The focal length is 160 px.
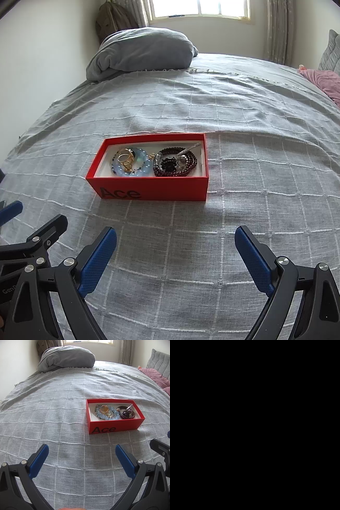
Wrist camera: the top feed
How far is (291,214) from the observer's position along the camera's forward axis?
194 mm

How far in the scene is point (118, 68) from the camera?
26.46 inches

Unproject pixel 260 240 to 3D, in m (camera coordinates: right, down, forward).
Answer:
(0.124, 0.094, 0.180)

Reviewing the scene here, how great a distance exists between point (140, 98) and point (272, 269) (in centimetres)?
55.2

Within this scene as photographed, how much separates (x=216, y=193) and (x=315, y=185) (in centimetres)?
20.7

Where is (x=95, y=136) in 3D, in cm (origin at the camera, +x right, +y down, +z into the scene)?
(-19.5, -9.2, 38.9)

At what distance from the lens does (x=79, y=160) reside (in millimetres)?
334

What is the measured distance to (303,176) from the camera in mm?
233

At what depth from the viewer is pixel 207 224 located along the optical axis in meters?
0.21

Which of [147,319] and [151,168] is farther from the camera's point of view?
[151,168]

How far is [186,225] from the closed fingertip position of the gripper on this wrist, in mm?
92

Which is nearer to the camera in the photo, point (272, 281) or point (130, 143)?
point (272, 281)

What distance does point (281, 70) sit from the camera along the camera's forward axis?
0.78 meters

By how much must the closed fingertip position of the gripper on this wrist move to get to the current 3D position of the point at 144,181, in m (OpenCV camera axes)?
(-0.040, -0.032, 0.084)

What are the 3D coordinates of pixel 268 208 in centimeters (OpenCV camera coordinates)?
(15.0, 5.6, 20.8)

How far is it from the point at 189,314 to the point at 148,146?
255 mm

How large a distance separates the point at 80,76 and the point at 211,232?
2057mm

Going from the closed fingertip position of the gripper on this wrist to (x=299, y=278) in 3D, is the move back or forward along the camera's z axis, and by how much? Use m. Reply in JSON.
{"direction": "back", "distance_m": 0.079}

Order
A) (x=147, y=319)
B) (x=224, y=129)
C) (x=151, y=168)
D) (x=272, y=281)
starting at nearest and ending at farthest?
(x=272, y=281)
(x=147, y=319)
(x=151, y=168)
(x=224, y=129)

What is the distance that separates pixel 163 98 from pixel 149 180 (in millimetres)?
361

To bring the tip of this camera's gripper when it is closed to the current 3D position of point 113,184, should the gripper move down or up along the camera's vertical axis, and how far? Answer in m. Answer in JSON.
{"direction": "up", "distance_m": 0.028}

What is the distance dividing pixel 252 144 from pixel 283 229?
0.18 m

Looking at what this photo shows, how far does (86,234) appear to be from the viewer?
21.8 centimetres

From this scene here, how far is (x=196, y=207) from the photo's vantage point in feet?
0.74

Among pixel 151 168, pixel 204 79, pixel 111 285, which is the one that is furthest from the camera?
pixel 204 79

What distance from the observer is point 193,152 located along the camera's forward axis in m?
0.25

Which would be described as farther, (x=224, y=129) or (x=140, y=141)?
(x=224, y=129)
